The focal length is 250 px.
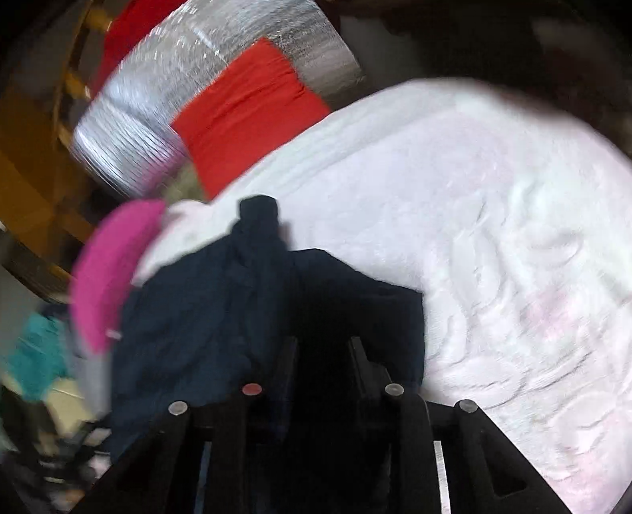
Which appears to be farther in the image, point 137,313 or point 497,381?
point 137,313

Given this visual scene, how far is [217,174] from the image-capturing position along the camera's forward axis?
1.875 feet

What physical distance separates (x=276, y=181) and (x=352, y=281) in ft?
0.761

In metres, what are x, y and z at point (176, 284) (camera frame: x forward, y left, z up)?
(0.225, 0.145, -0.026)

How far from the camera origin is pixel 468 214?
0.142 m

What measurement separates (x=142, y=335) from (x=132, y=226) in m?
0.358

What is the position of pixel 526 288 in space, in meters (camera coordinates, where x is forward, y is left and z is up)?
(0.096, -0.115, -0.014)

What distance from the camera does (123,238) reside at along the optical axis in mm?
412

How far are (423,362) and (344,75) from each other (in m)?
0.801

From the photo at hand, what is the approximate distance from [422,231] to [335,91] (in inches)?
28.17

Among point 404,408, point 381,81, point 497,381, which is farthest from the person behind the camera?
point 381,81

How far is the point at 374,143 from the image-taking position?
0.253m

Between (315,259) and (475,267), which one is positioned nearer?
(475,267)

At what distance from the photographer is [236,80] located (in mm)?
544

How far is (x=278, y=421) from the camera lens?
62 millimetres

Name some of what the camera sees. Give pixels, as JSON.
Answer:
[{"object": "jacket", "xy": [203, 308]}]

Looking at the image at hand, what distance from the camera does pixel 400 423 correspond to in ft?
0.182

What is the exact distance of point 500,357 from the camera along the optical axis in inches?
3.48
